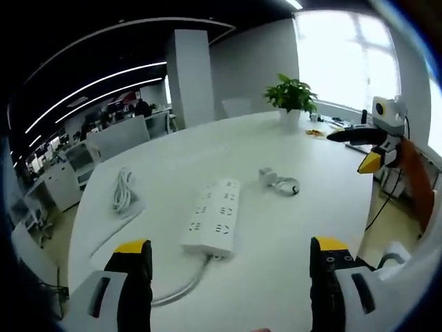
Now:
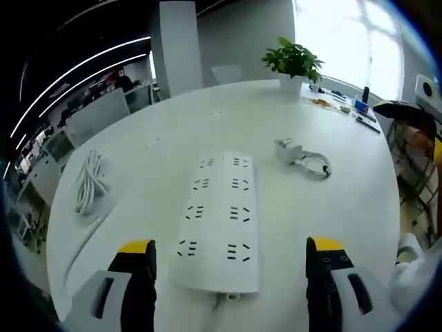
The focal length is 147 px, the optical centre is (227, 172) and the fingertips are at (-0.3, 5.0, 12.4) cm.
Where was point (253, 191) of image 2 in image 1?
[236, 204]
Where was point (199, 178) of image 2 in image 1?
[203, 196]
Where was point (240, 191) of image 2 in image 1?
[227, 204]
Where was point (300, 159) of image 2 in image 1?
[275, 182]
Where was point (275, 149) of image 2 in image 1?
[259, 176]
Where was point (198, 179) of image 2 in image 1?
[202, 197]
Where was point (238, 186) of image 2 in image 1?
[227, 198]
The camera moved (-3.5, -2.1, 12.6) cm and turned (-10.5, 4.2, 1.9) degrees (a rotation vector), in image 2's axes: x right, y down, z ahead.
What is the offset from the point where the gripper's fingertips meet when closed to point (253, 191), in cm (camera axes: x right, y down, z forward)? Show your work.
Match in image 1: (236, 204)
Lens distortion: small
With the camera's turn undone = (236, 204) rotated by (10.5, -4.2, -1.9) degrees = (226, 176)
Parallax in x = 226 - 253 = -27 px
Pixels from centre = 226 - 227 = -1 px
Depth = (focal length × move right - pixels from centre × move ahead) / parallax = (147 × (-3.5) - (-1) × 12.6) / (-27) = (-514.5 - (-12.6)) / (-27) = -501.9 / (-27) = 18.6 cm
Right of the camera = (x - centre x) × depth / focal length = (253 - 227) × 18.6 / 147 = 3.3 cm
Down from the camera = (y - centre y) × depth / focal length = (191 - 172) × 18.6 / 147 = 2.4 cm
From the fingertips = (right, down, depth) - fingertips = (3.3, 2.4, 18.6) - (-0.3, 5.0, 12.4) = (3.6, -2.6, 6.2) cm
Between the fingers? no
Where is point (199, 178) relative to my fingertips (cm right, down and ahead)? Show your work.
Match in image 1: (203, 196)
Lens distortion: small
With the camera's turn undone = (203, 196) rotated by (10.5, -4.2, -1.9) degrees = (193, 170)
Parallax in y = 170 - 178 = -8 px, too small to triangulate
Depth ≈ 20.6 cm
Right of the camera ≈ -4.0 cm
Down from the camera ≈ 0.7 cm
From the fingertips = (right, down, depth) - fingertips = (-4.0, 0.7, 20.6) - (-0.3, 5.0, 12.4) = (-3.7, -4.3, 8.2) cm
Between the fingers? no
